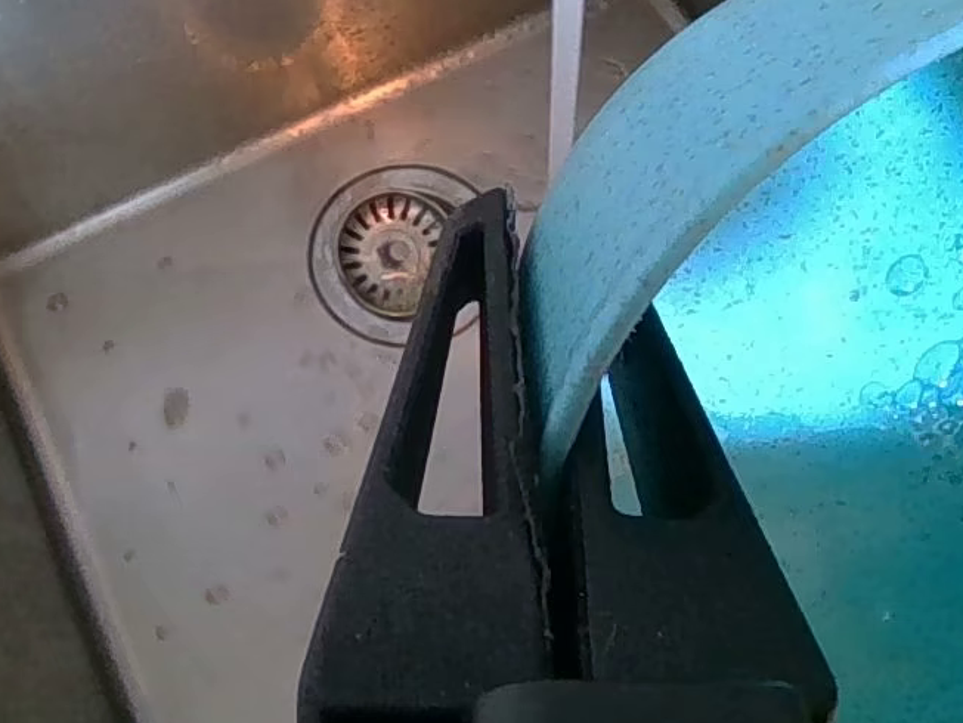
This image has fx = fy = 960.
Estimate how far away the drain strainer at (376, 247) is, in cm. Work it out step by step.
Real size ≈ 10.7 cm
Endpoints: (341, 321), (415, 166)
Size in the image = √((415 − 341)² + (321 − 166)²) = 172 px
Distance from the camera = focal length × real size ÷ size in the image = 960 × 10.7 ÷ 172 = 59.7 cm
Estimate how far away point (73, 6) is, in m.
0.437
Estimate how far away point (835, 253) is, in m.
0.150
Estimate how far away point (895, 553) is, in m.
0.149
